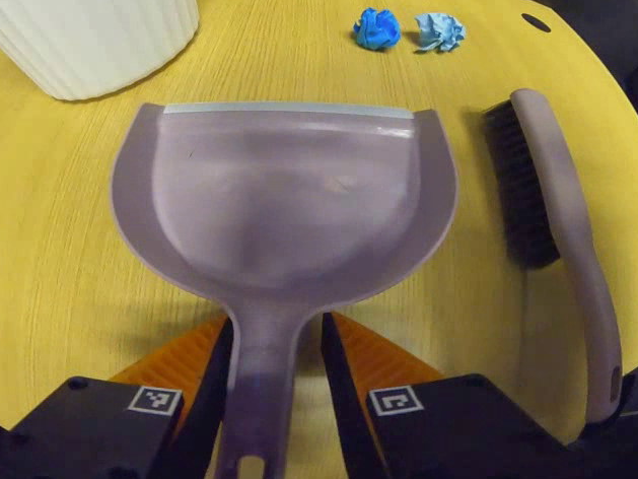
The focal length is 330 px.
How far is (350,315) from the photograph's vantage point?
0.178 meters

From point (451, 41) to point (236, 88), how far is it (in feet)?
0.654

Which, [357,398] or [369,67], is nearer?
[357,398]

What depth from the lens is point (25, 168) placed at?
174 mm

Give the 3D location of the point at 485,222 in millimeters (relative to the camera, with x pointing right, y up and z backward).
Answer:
(114, 10, -201)

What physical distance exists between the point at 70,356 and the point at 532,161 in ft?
1.102

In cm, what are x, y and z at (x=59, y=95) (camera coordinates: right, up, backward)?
(-20.9, 12.8, -17.6)

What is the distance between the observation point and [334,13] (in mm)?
239

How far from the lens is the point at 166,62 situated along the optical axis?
0.660ft

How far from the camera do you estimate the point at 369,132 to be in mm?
174

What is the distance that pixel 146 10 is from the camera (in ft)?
0.459

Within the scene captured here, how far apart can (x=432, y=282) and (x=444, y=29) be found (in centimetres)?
24.0

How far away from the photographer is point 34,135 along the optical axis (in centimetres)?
18.0

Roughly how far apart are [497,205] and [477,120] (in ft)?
0.265

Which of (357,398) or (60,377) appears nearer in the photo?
(357,398)

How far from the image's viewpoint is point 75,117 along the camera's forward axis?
188mm

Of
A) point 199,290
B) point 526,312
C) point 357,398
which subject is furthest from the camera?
point 526,312

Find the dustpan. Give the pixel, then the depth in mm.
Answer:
(281, 190), 176 mm
